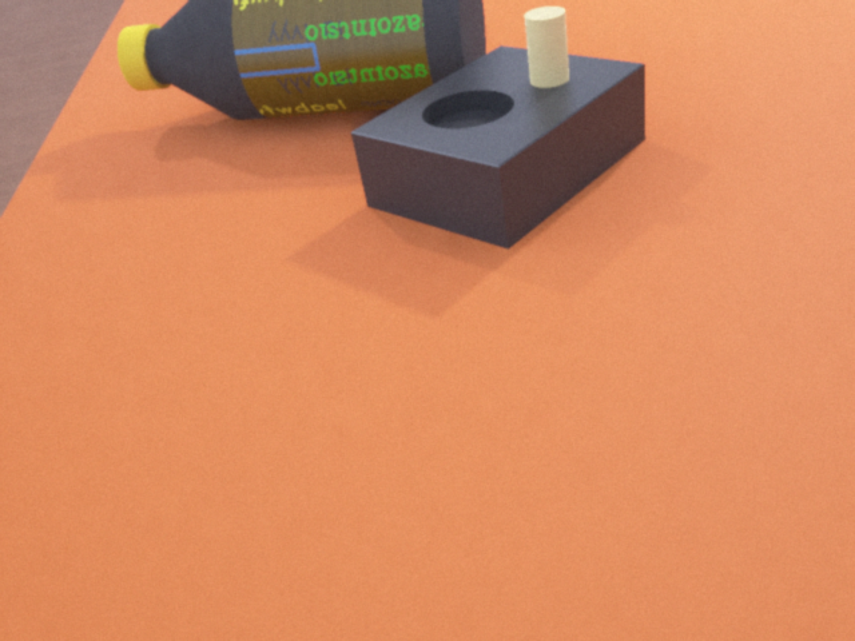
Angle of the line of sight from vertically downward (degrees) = 55
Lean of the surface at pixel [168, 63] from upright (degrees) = 6
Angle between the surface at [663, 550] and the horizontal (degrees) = 0
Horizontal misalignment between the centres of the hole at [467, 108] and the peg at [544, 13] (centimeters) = 3.5
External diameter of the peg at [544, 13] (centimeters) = 1.4
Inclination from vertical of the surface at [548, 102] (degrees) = 90
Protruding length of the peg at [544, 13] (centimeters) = 2.4
